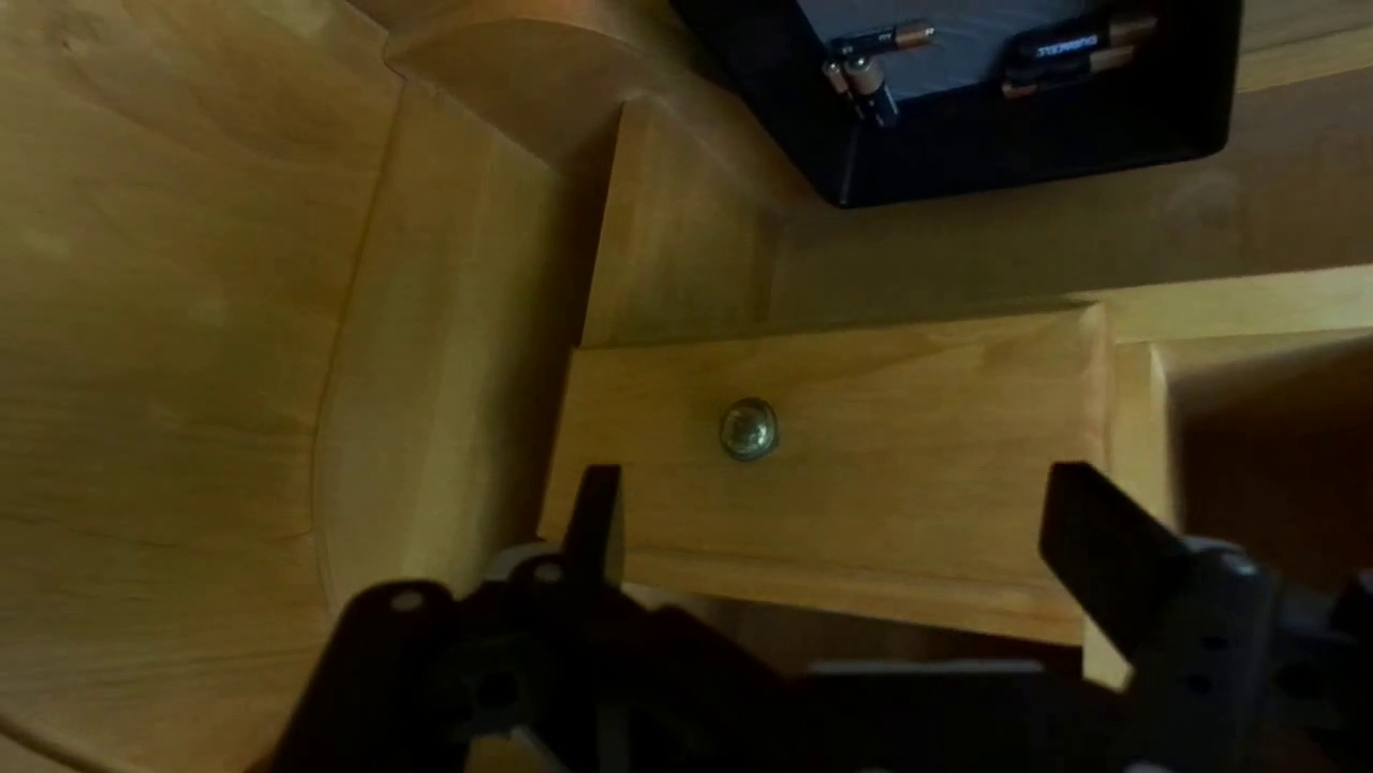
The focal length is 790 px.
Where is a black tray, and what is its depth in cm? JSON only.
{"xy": [1030, 161], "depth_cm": 35.0}
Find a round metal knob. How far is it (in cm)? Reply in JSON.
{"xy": [750, 429], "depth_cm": 25.7}
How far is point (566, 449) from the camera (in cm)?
32.0
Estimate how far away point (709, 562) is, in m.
0.283
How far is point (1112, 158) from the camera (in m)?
0.329
